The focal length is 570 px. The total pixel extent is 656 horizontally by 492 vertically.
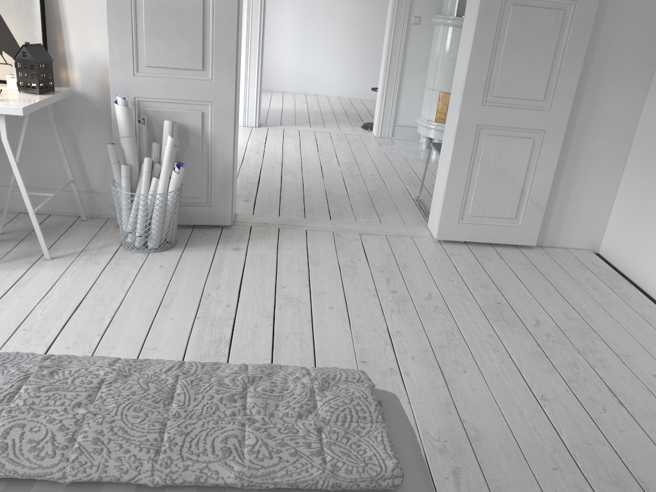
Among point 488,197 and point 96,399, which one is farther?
point 488,197

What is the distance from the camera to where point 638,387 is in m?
2.36

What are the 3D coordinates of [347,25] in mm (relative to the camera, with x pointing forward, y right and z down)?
(8610, 296, -3305)

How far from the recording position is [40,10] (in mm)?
2985

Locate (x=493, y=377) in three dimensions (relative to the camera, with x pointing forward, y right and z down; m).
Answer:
(2.33, 0.68, 0.55)

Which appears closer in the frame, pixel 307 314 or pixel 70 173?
pixel 307 314

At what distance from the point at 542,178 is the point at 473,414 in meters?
1.93

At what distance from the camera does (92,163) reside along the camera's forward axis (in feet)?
11.1

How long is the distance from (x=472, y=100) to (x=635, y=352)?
63.2 inches

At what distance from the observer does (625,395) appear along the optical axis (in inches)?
90.8

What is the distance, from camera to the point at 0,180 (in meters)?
3.38

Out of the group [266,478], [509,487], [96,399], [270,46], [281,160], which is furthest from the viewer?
[270,46]

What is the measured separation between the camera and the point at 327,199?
4.25 meters

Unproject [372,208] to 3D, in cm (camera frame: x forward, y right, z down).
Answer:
(416, 33, -26)

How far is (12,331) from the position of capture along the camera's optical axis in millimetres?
2305

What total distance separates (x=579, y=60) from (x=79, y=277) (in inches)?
116

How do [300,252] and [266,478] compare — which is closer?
[266,478]

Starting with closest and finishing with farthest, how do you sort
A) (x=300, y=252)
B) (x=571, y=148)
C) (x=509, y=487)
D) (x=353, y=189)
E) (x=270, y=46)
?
1. (x=509, y=487)
2. (x=300, y=252)
3. (x=571, y=148)
4. (x=353, y=189)
5. (x=270, y=46)

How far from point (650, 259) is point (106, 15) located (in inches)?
129

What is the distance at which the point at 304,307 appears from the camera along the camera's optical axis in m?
2.72

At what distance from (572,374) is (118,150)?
8.50 ft

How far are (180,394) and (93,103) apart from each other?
2605 millimetres

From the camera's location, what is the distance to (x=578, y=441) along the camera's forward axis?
2017mm
